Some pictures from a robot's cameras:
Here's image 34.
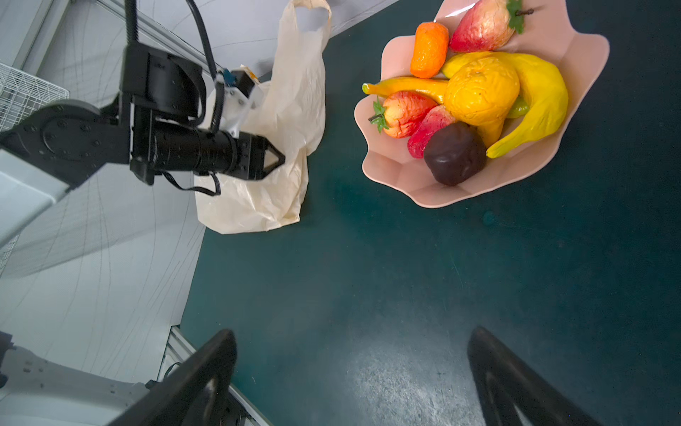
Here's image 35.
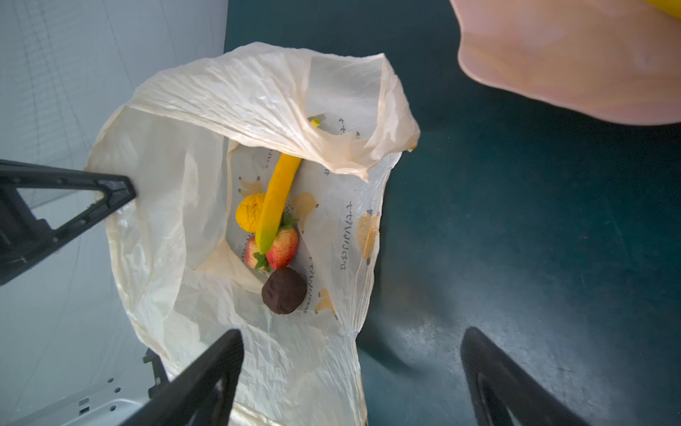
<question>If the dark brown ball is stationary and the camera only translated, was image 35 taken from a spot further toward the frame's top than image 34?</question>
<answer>yes</answer>
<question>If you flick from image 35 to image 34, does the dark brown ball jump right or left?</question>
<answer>right</answer>
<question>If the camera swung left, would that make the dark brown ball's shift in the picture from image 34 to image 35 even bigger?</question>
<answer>no</answer>
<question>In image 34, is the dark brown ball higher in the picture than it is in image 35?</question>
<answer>yes</answer>
